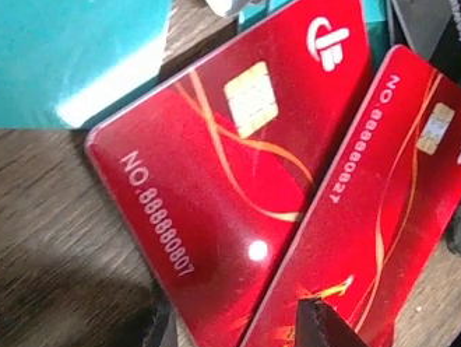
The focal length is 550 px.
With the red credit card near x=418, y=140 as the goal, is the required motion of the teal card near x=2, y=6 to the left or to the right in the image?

Right

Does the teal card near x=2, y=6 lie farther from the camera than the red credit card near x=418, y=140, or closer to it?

Closer

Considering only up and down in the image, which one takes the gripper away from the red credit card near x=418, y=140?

Down

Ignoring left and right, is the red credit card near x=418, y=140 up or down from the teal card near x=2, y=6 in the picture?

Down

